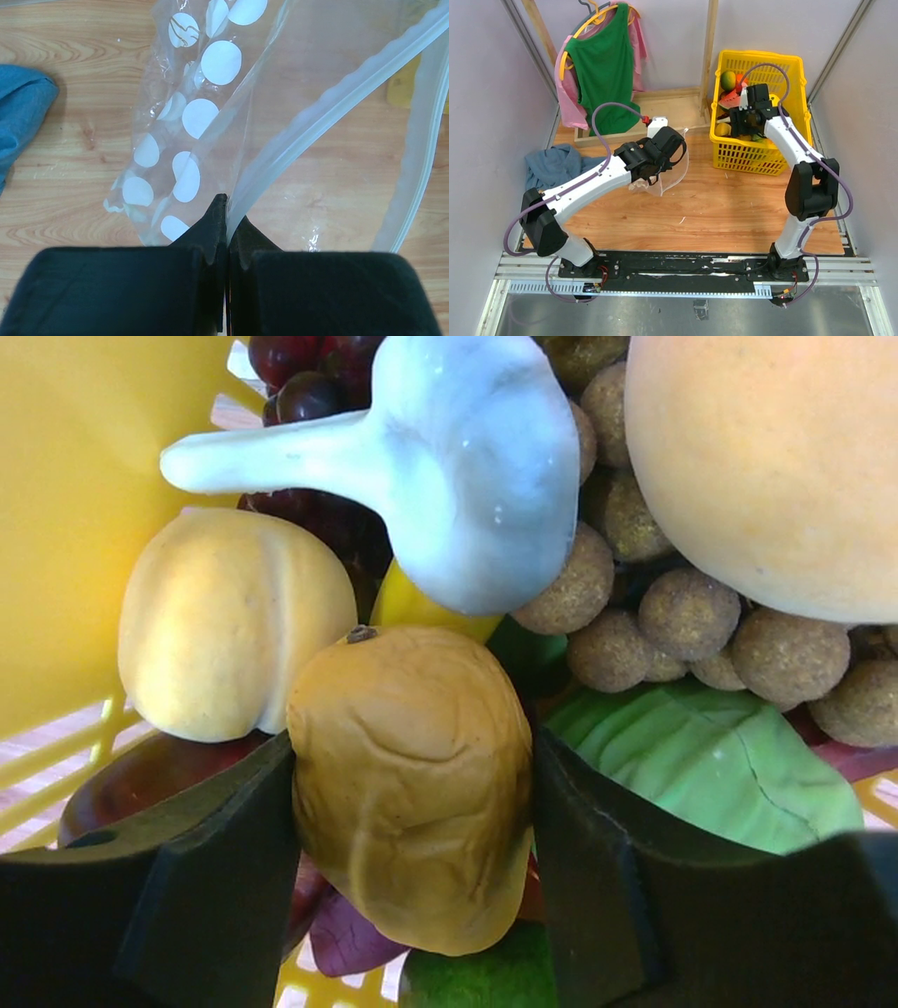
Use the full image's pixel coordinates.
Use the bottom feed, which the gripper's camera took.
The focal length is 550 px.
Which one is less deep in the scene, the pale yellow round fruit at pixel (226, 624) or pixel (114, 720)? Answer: the pale yellow round fruit at pixel (226, 624)
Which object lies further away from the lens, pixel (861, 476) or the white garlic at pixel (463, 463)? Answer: the white garlic at pixel (463, 463)
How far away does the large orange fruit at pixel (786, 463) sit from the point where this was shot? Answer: 72 mm
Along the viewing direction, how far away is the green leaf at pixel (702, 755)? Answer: 130 mm
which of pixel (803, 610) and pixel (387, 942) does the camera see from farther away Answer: pixel (387, 942)
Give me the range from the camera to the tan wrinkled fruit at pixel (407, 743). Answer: 103 mm
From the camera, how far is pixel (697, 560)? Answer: 98 mm
